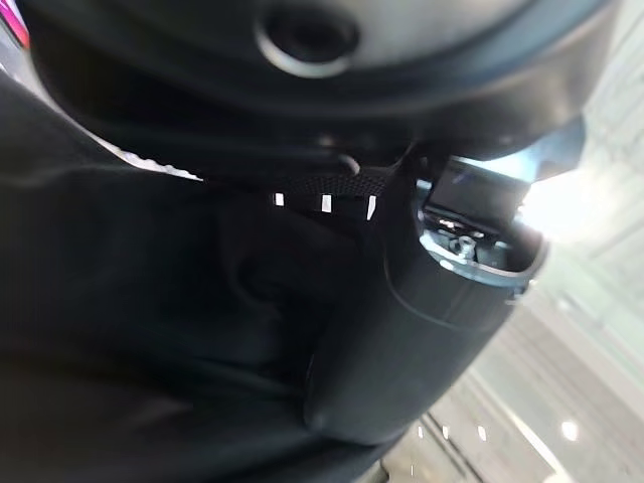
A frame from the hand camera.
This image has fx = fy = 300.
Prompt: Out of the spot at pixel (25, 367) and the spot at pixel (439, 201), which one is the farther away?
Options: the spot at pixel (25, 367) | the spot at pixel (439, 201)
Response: the spot at pixel (25, 367)

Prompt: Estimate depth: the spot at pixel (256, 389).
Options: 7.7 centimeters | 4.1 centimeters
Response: 7.7 centimeters

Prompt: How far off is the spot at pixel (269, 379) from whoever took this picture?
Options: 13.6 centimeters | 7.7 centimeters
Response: 7.7 centimeters

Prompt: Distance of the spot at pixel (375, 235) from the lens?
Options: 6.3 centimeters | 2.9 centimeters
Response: 6.3 centimeters

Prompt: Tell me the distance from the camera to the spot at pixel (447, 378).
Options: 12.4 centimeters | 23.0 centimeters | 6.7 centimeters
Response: 6.7 centimeters

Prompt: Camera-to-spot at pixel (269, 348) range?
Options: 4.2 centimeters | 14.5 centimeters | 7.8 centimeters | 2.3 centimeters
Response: 7.8 centimeters

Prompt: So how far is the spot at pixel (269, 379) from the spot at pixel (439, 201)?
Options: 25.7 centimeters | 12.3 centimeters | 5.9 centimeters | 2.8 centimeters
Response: 5.9 centimeters

